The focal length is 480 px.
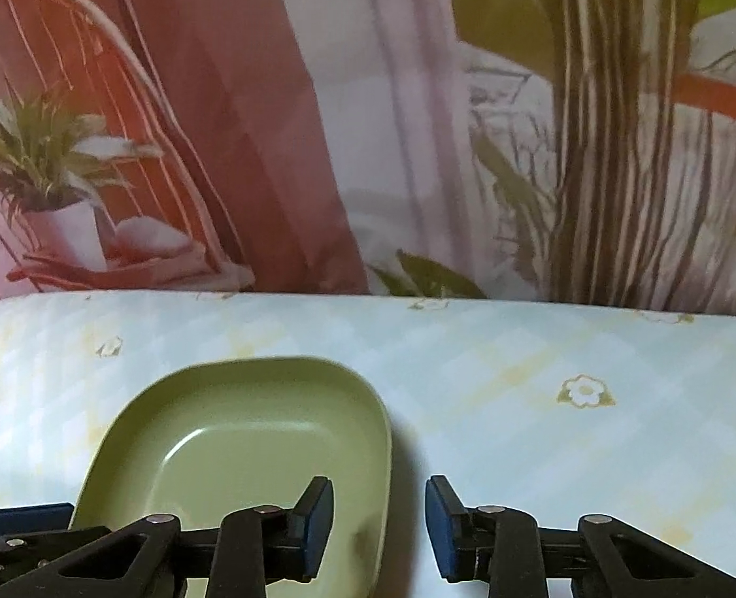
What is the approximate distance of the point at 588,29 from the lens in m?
0.198

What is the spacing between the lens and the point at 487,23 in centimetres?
21.8

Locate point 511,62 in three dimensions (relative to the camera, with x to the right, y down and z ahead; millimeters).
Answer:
(73, -126, 228)

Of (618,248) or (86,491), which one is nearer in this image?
(86,491)

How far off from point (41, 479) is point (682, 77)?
426 millimetres

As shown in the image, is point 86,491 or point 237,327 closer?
point 86,491

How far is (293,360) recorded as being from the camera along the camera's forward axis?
0.653ft

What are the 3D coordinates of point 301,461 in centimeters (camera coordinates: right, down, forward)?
(-2.7, 6.5, 18.9)

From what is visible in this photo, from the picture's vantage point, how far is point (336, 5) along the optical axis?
0.236 meters

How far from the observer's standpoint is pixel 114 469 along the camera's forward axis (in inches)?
7.31

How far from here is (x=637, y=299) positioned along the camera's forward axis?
28.8cm

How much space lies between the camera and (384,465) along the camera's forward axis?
0.545 feet

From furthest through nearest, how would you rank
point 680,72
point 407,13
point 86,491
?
point 407,13 → point 680,72 → point 86,491

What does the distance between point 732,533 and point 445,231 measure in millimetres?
248

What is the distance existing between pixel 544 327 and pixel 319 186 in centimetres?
17.8

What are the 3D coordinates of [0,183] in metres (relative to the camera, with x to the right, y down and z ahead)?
(-0.419, -0.152, 0.437)

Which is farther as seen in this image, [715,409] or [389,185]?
[389,185]

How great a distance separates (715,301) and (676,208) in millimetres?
71

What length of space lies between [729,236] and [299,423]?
258 millimetres

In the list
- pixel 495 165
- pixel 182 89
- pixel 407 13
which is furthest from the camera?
pixel 182 89

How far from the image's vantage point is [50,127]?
0.357 m

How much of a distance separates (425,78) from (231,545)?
25.1 centimetres

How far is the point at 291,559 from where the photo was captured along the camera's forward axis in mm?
86
